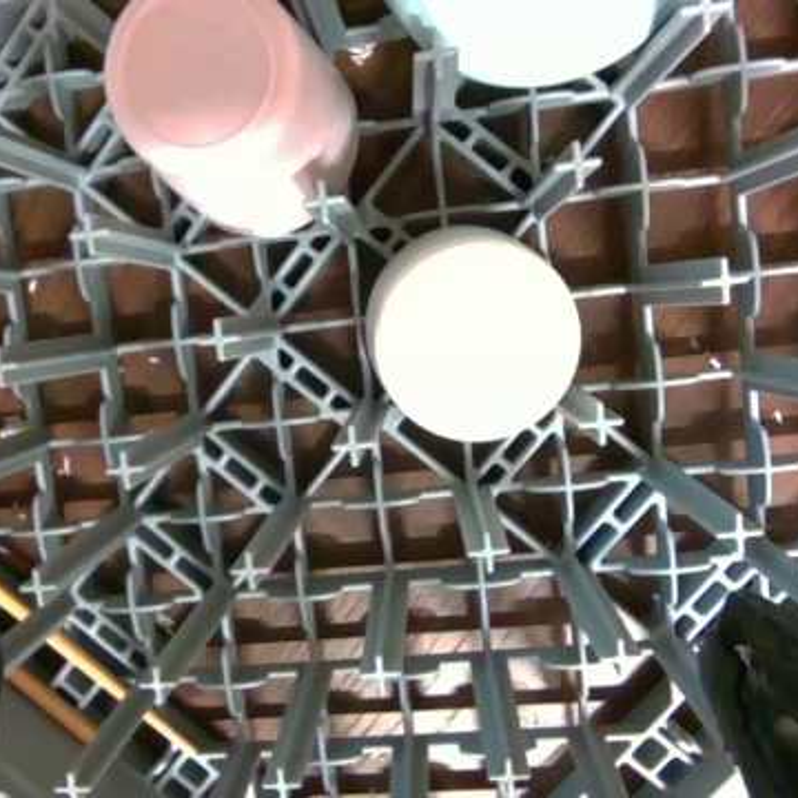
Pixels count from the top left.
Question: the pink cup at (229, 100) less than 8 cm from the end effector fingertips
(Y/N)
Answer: N

